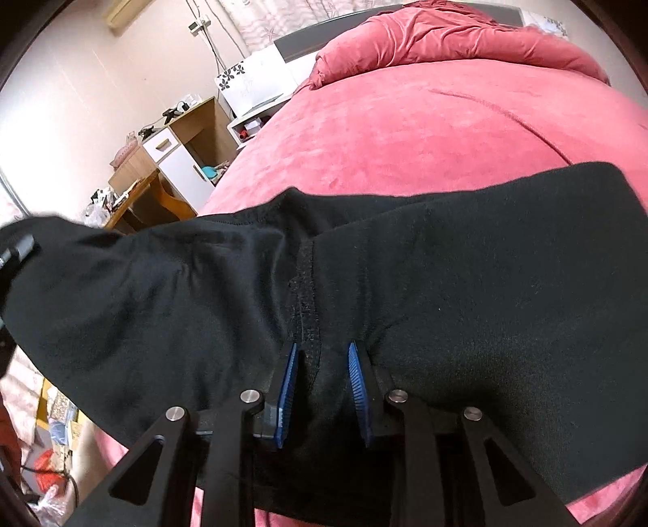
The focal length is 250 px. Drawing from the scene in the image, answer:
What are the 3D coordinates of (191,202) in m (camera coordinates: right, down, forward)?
(-0.860, -0.523, 1.390)

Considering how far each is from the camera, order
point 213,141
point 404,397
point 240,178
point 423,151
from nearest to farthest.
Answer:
point 404,397 < point 423,151 < point 240,178 < point 213,141

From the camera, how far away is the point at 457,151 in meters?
0.201

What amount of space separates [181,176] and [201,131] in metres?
0.915

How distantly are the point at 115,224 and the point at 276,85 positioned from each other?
1.459 metres

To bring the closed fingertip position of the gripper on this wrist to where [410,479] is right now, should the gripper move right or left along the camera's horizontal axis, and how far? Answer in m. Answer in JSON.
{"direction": "right", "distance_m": 0.020}

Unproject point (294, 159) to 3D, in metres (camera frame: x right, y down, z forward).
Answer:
(-0.044, -0.186, 0.344)

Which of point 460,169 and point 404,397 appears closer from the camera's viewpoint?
point 404,397

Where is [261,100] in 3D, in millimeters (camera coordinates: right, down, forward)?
(-483, -1419, 1509)

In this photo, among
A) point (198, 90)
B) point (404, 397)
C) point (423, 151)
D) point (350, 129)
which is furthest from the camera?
point (198, 90)

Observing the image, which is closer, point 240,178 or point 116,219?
point 240,178

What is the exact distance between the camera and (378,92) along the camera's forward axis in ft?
1.467

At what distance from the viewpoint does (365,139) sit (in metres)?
0.291

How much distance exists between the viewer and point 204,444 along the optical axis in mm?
61

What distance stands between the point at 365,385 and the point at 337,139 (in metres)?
0.351

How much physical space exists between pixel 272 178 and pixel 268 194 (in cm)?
4.9

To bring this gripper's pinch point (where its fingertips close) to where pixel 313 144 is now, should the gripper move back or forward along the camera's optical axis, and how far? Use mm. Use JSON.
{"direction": "forward", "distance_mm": 225}

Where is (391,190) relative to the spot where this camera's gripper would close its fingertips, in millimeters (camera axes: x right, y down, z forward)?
(59, -118, 74)

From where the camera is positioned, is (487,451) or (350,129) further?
(350,129)

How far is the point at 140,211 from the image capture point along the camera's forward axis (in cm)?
125.5

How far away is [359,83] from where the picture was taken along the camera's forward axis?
59.5cm

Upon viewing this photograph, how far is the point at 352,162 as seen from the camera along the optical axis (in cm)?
26.4

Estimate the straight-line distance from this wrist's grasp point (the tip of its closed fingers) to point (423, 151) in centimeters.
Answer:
22.4

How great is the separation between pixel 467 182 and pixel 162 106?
7.736ft

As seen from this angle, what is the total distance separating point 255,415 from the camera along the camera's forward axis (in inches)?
2.81

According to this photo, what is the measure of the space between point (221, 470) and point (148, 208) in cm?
170.3

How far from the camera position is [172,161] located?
3.961ft
